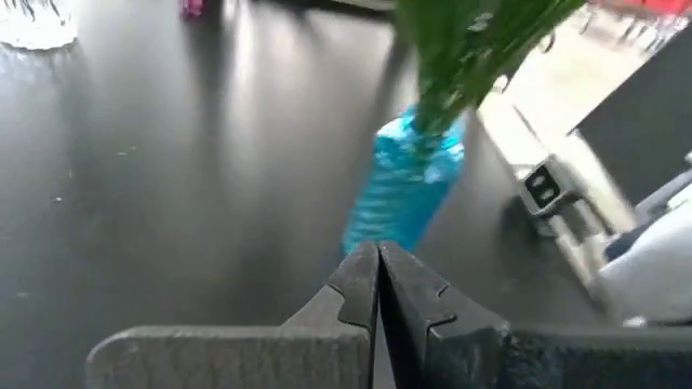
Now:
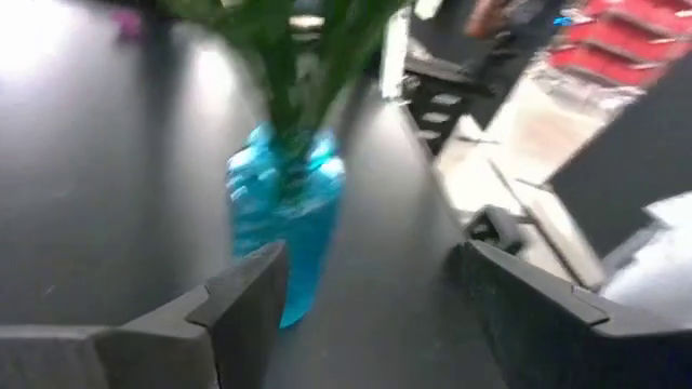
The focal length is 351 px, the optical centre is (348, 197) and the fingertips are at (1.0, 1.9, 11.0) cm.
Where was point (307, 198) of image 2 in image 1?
[434, 169]
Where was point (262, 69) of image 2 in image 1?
[428, 82]
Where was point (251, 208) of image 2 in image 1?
[389, 175]
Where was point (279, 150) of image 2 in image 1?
[420, 130]
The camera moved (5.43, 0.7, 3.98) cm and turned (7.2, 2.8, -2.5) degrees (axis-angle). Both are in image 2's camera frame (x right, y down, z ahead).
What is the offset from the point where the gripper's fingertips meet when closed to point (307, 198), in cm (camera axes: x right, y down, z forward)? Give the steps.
In image 1: (434, 169)
Lens distortion: small
Corrected for the turn = (434, 169) rotated by (-7.2, -2.8, 2.5) degrees = (416, 217)
Parallax in x = 416 - 307 = 109 px
Pixels from centre = 416 - 348 = 68 px
Depth = (focal length × move right - pixels from centre × move ahead) / parallax = (351 × 5.43 - 68 × 3.98) / 109 = (1905.93 - 270.64) / 109 = 1635.29 / 109 = 15.0 cm
Right of the camera = (x - centre x) × depth / focal length = (307 - 348) × 15.0 / 351 = -1.8 cm
Down from the camera = (y - centre y) × depth / focal length = (198 - 197) × 15.0 / 351 = 0.0 cm
Offset = (right, down, depth) - fingertips = (-1.8, 0.0, 15.0) - (1.0, 1.9, 11.0) = (-2.8, -1.9, 4.0) cm
Between the fingers? no
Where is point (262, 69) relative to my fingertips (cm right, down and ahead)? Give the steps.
In image 1: (428, 82)
Lens distortion: small
Corrected for the turn = (428, 82) rotated by (-7.2, -2.8, 2.5) degrees = (412, 133)
Parallax in x = 412 - 262 = 150 px
Pixels from centre = 412 - 348 = 64 px
Depth = (focal length × move right - pixels from centre × move ahead) / parallax = (351 × 5.43 - 64 × 3.98) / 150 = (1905.93 - 254.72) / 150 = 1651.21 / 150 = 11.0 cm
Right of the camera = (x - centre x) × depth / focal length = (262 - 348) × 11.0 / 351 = -2.7 cm
Down from the camera = (y - centre y) × depth / focal length = (69 - 197) × 11.0 / 351 = -4.0 cm
Offset = (right, down, depth) - fingertips = (-2.7, -4.0, 11.0) - (1.0, 1.9, 11.0) = (-3.7, -5.9, 0.0) cm
Between the fingers? no
